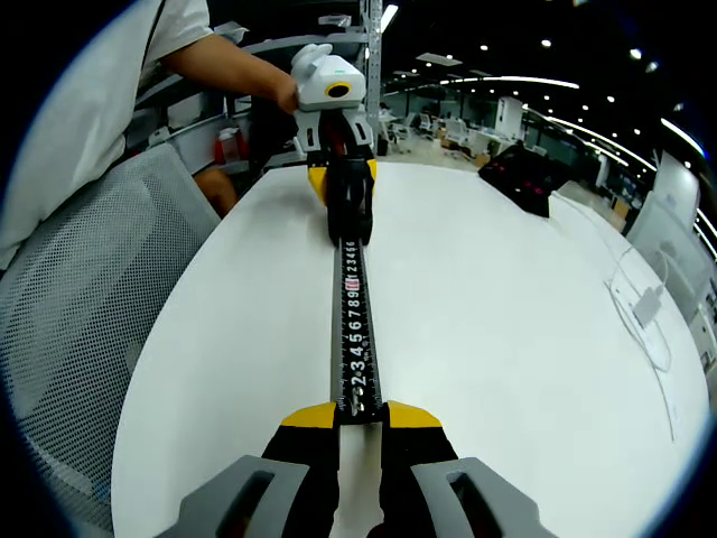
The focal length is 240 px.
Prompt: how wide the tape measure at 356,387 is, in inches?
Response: 1.0in.

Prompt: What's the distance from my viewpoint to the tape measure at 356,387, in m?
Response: 0.120m.

